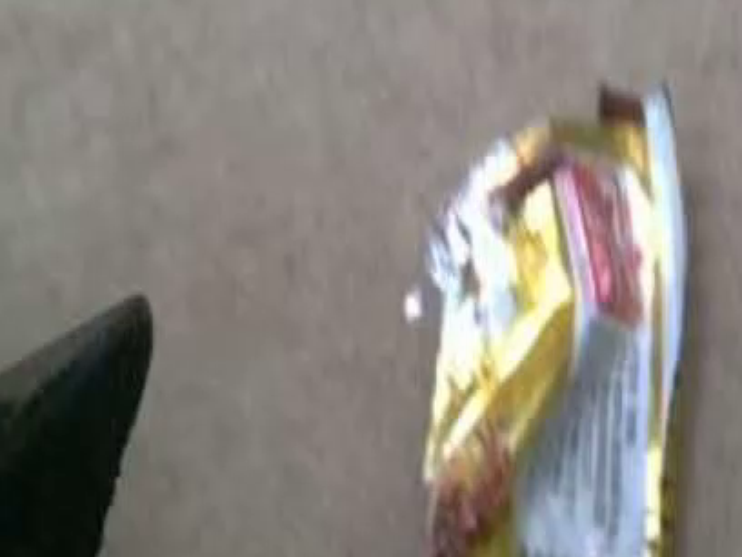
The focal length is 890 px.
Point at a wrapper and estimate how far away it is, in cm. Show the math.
Pixel: (551, 483)
Edge pixels: (426, 488), (671, 497)
Size in the image = sqrt((671 - 426)^2 + (497 - 488)^2) = 245 px
Real size: about 5.5 cm
Depth = focal length * real size / size in the image = 890 * 5.5 / 245 = 20.0 cm
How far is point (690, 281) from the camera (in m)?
0.233
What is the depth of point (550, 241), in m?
0.209
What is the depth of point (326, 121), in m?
0.255
